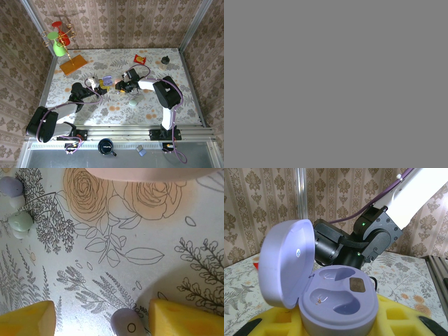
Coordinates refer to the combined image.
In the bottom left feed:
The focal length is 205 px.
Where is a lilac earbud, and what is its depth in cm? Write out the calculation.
Location: (128, 335)
Endpoints: (112, 333), (145, 330)
Size in the image = √((145 - 112)² + (333 - 330)²) = 33 px
True size ≈ 1.6 cm
Depth = focal length · true size / size in the image = 205 · 1.6 / 33 = 9.9 cm
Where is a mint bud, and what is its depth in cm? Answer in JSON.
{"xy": [21, 221], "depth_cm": 15.3}
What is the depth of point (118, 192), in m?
0.097
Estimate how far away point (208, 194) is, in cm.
7.0
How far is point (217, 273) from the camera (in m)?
0.073
